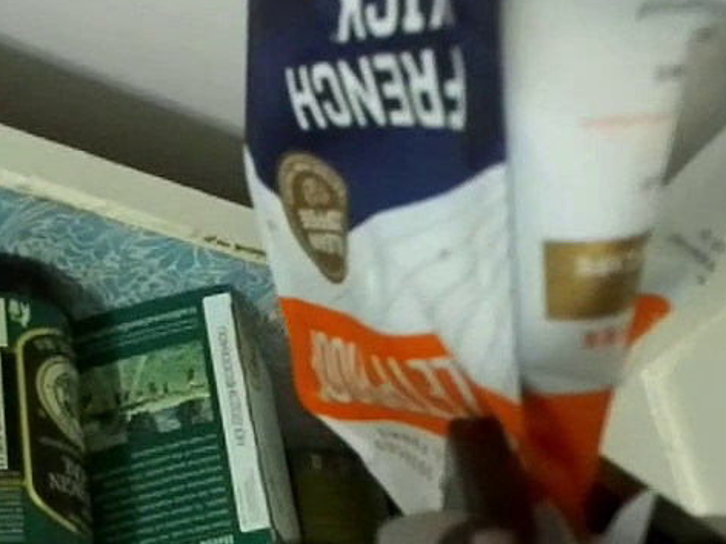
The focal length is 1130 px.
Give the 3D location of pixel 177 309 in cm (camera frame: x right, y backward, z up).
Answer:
(-7.3, -43.9, -1.5)

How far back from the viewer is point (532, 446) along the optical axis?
151mm

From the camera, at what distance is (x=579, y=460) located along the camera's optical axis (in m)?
0.15

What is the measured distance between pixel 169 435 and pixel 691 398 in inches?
7.94

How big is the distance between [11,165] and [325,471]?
283 millimetres

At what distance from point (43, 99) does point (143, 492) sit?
182mm

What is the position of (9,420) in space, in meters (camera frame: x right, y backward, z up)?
(-0.114, -0.357, -0.048)

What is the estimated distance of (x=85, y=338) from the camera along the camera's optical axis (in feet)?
1.44

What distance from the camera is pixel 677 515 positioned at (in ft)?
0.45

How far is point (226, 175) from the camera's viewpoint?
1.808ft

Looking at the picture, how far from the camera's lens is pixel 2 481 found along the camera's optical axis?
344mm

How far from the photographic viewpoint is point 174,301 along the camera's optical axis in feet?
1.45

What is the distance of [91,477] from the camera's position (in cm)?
40.9

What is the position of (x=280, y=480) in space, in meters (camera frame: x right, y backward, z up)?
(-0.033, -0.443, -0.083)

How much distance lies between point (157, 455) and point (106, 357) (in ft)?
0.16

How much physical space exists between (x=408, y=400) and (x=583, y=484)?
0.099ft

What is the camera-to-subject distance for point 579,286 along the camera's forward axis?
139 millimetres

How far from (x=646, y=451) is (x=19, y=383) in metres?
0.24
